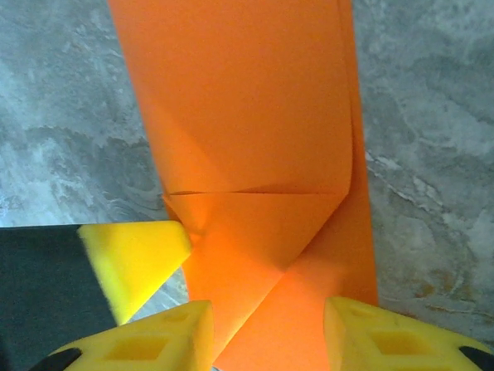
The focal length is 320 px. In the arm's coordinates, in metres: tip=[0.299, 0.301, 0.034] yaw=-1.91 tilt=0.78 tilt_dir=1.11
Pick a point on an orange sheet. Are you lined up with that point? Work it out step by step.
Orange sheet: at (244, 76)
Going straight down, the gripper lands at: (303, 289)
Offset right in the image ≈ -0.023 m
Offset up in the image ≈ 0.064 m
Image right, in the arm's axes = (cos(yaw), sin(yaw)) = (cos(-1.91), sin(-1.91)) = (-0.333, -0.943)
Image up, in the arm's axes = (-sin(yaw), cos(yaw)) = (0.943, -0.333)
Move = offset right × image right + offset up × image up = -0.023 × (-0.333, -0.943) + 0.064 × (0.943, -0.333) = (0.068, 0.000) m
New position = tip + move = (0.299, 0.301) + (0.068, 0.000) = (0.367, 0.301) m
Length of the move = √(0.068² + 0.000²) = 0.068 m
Lined up (within 0.02 m)? 0.068 ≥ 0.02, so no
